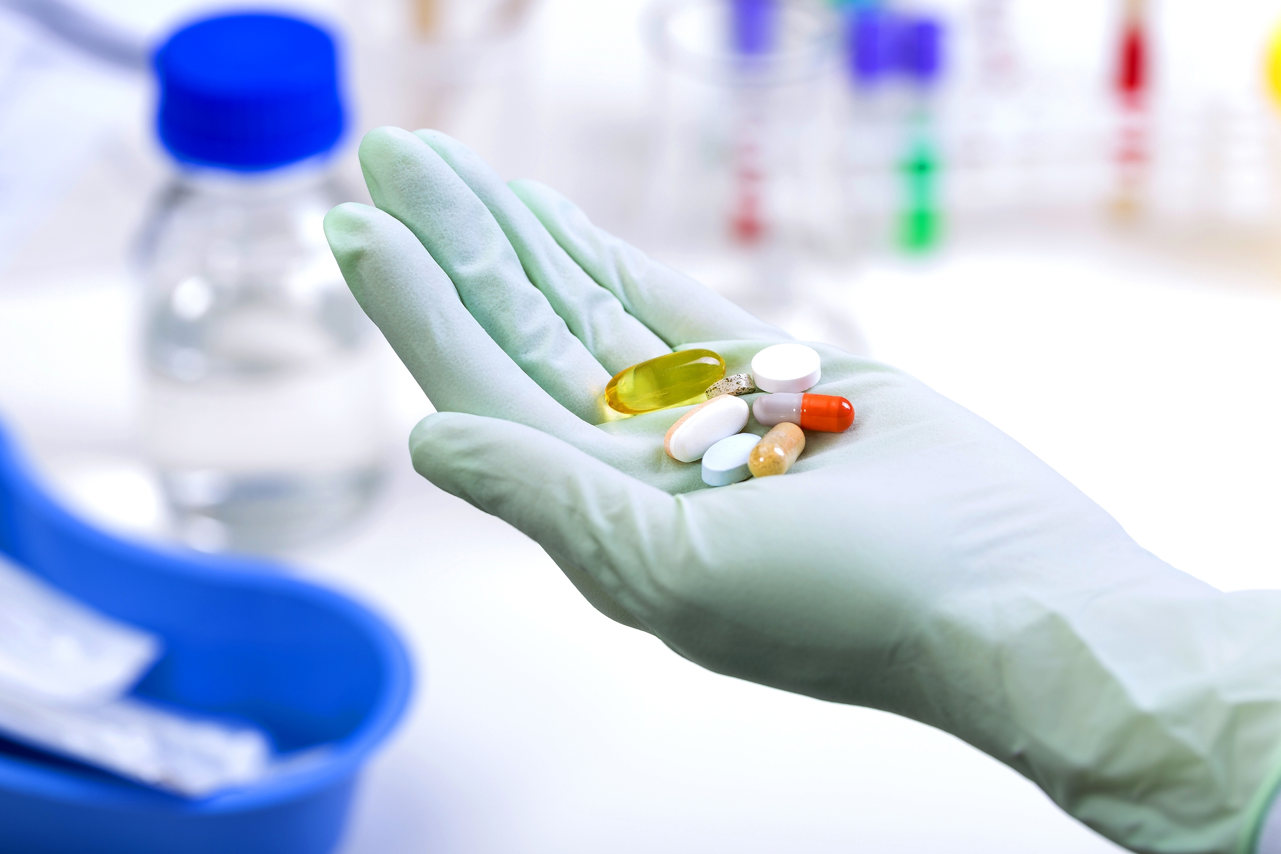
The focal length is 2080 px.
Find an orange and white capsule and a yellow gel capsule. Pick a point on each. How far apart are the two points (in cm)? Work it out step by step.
Orange and white capsule: pixel (805, 411), depth ≈ 38.9 cm
Yellow gel capsule: pixel (664, 382), depth ≈ 39.5 cm
Offset in the image plane ≈ 2.7 cm
Depth offset = 39.5 − 38.9 = 0.6 cm
Straight-line distance = √(offset in the image plane² + depth offset²) = √(2.7² + 0.6²) = 2.8 cm
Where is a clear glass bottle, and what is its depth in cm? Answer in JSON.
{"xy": [251, 315], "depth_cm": 63.5}
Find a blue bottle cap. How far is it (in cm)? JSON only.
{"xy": [249, 92], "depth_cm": 53.5}
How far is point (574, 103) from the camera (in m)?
0.765
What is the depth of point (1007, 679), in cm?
35.7
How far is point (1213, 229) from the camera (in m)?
0.724
